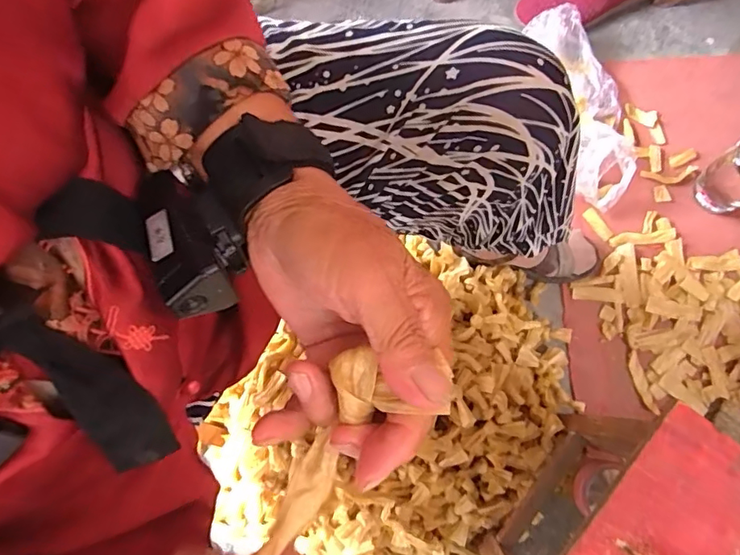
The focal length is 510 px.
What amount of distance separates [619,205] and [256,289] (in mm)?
634

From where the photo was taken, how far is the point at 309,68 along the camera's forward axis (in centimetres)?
33.2

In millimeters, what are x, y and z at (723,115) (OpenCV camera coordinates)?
(574, -263, 798)

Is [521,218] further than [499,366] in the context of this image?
No

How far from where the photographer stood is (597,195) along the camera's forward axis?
74.8 centimetres

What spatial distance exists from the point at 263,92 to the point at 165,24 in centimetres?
4.9

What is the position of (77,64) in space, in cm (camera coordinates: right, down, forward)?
(-12.6, -9.2, 23.2)

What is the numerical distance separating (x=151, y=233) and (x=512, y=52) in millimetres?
226

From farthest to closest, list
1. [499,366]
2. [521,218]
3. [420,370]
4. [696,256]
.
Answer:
[696,256], [499,366], [521,218], [420,370]

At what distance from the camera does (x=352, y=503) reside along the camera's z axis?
0.606 m

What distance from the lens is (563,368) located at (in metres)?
0.698

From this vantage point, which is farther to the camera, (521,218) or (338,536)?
(338,536)

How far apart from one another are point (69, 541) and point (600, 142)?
0.733 m

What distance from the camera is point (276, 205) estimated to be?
0.216m

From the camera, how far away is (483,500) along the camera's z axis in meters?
0.631

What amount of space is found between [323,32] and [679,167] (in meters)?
0.669

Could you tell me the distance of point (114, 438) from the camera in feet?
0.827

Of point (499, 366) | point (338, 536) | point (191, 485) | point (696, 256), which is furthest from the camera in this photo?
point (696, 256)

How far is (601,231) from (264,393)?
0.537 metres

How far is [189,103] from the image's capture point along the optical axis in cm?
23.2

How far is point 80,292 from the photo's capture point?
24.8 centimetres

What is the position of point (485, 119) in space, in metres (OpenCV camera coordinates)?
(0.071, -0.097, 0.311)

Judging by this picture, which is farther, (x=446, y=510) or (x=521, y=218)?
(x=446, y=510)
